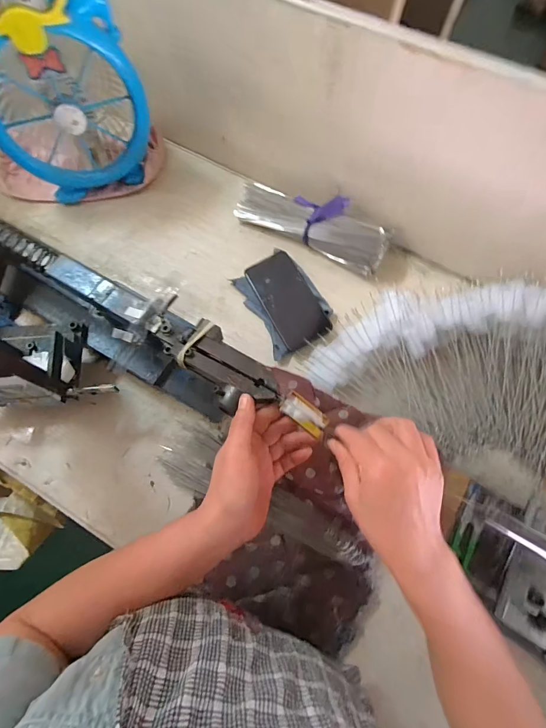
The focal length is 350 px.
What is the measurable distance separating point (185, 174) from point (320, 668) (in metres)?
0.736

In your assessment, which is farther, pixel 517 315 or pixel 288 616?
pixel 517 315

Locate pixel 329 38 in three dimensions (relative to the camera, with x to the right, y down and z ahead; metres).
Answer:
(0.067, -0.386, 0.417)

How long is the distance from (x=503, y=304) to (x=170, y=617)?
1.746 feet

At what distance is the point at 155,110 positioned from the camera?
2.000ft

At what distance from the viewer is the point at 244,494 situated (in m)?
0.297

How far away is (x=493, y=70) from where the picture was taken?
37.1 centimetres

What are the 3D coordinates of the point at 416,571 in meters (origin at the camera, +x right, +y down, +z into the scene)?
(0.110, 0.159, 0.270)

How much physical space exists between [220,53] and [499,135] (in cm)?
39.5

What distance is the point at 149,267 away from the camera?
591mm

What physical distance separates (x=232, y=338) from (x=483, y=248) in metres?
0.409

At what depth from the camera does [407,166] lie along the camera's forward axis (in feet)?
1.644

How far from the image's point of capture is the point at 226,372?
356 millimetres

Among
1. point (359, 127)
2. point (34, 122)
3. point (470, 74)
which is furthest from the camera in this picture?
point (34, 122)

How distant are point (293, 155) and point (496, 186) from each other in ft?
1.002

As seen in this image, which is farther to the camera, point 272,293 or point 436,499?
point 272,293

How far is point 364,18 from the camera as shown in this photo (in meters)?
0.391

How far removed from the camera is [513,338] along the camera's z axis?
1.634 ft

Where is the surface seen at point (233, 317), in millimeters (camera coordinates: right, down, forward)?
(-64, -74, 564)

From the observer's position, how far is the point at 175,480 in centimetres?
47.5

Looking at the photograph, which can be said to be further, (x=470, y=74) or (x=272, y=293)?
(x=272, y=293)

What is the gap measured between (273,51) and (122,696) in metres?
0.663

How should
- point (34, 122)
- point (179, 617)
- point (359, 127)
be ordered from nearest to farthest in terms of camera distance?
point (179, 617)
point (359, 127)
point (34, 122)
